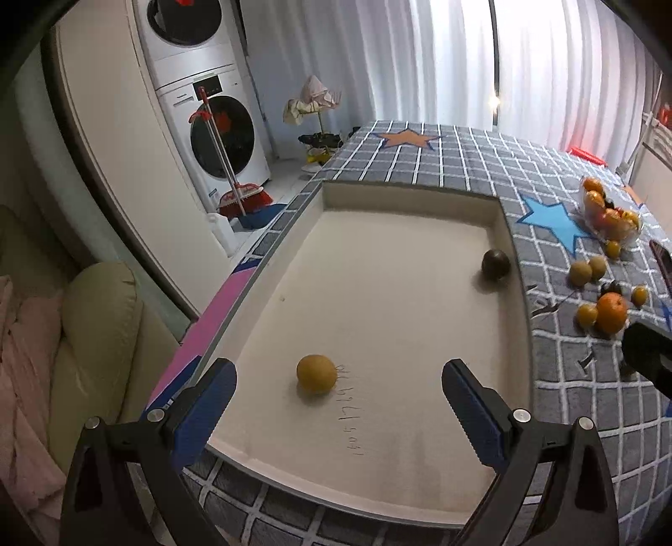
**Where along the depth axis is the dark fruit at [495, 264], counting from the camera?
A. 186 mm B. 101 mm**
A

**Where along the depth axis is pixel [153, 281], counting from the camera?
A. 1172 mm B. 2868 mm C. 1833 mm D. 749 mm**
D

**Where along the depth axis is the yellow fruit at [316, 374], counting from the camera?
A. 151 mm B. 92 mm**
A

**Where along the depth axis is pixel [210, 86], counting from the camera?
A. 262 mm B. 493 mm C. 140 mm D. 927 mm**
D

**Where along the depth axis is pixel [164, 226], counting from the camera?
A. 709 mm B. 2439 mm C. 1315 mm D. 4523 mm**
A

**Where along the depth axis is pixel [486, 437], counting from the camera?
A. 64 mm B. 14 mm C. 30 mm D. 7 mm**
A

